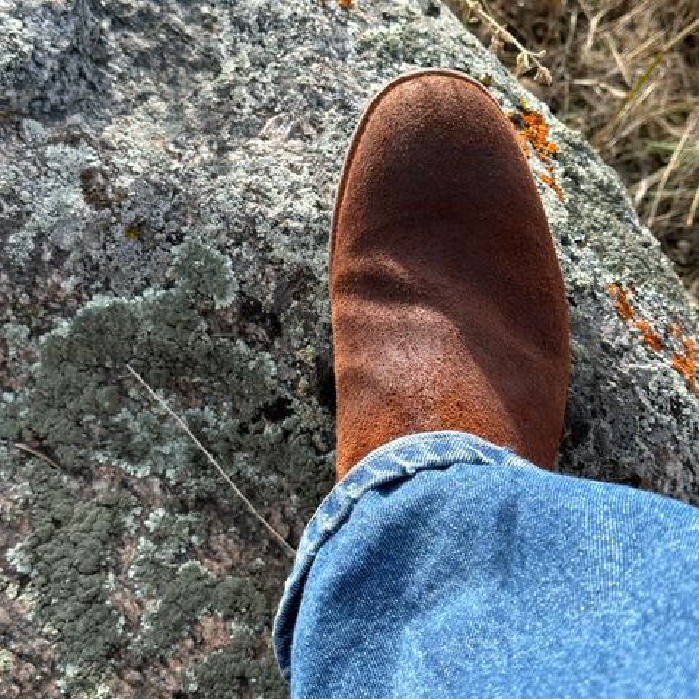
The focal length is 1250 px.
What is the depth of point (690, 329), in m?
0.640
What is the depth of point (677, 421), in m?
0.611
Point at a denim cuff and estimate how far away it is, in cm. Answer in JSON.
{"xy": [363, 482], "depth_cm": 52.8}
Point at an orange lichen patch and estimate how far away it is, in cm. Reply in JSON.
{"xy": [536, 143], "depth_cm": 63.1}
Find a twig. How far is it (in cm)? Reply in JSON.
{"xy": [213, 462], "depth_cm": 58.4}
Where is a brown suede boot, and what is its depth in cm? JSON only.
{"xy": [443, 278], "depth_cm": 59.3}
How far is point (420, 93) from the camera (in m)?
0.585
